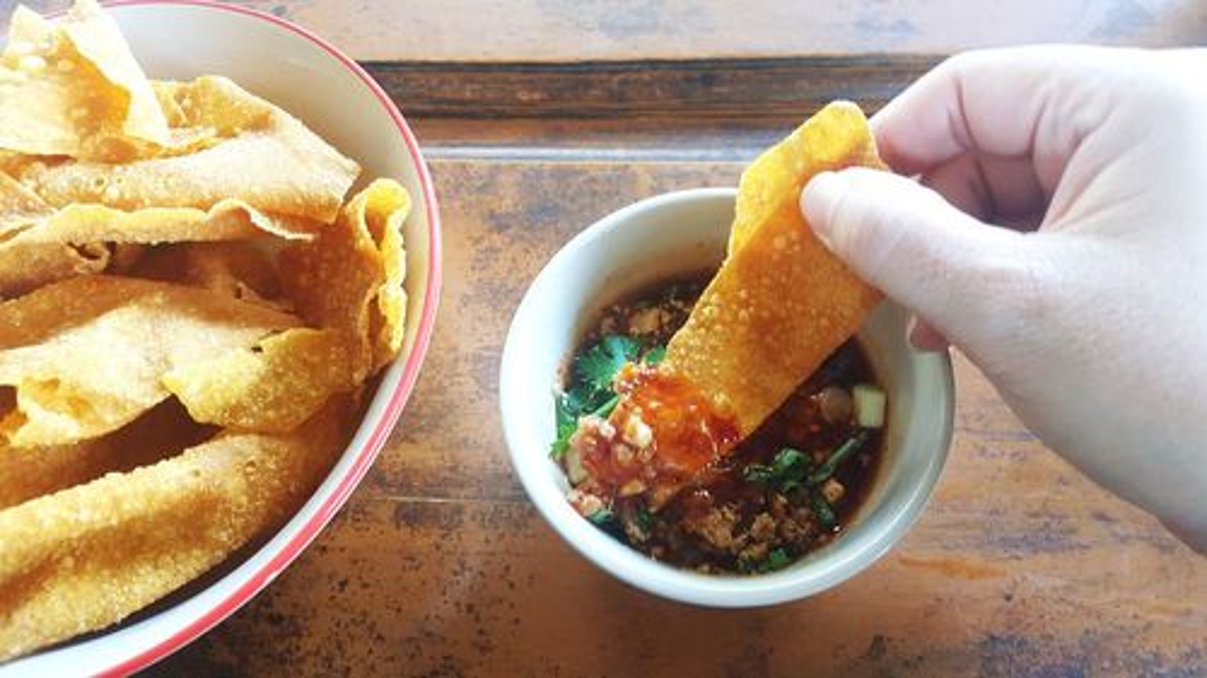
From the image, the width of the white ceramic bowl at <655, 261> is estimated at 10 centimeters.
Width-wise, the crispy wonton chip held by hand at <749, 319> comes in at 3 centimeters.
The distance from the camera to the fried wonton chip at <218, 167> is 38 centimeters.
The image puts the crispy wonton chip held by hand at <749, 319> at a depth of 38 centimeters.
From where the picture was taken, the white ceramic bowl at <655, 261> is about 41 centimeters away.
